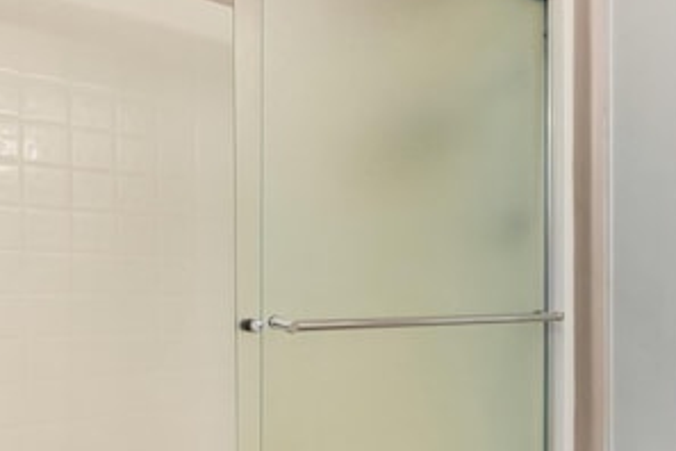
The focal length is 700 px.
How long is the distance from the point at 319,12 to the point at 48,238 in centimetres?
93

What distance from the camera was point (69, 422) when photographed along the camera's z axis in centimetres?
184

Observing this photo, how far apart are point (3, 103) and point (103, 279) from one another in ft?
1.55

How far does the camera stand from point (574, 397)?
67.0 inches

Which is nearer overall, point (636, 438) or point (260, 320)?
point (260, 320)

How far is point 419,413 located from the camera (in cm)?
152

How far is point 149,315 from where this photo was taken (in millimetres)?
1967

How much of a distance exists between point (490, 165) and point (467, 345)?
43cm

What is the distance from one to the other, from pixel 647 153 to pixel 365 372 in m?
0.86

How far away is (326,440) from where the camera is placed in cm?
137

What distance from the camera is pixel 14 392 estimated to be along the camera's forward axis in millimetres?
1786

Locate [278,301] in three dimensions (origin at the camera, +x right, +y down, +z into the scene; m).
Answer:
(-0.10, 0.14, 1.30)

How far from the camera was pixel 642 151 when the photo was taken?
1634 millimetres

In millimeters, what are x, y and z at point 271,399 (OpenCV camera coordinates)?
(-117, 324, 1304)

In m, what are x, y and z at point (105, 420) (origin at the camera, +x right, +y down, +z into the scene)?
(-0.59, 0.51, 1.88)

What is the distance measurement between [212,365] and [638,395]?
46.0 inches

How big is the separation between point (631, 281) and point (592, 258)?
11 centimetres

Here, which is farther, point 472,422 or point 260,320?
point 472,422

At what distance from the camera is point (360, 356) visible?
143 cm

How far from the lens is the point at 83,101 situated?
193 cm

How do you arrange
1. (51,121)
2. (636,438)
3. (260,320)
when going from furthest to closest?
(51,121)
(636,438)
(260,320)

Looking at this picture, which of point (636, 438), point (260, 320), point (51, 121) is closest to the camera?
point (260, 320)

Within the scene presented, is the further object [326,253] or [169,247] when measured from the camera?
[169,247]
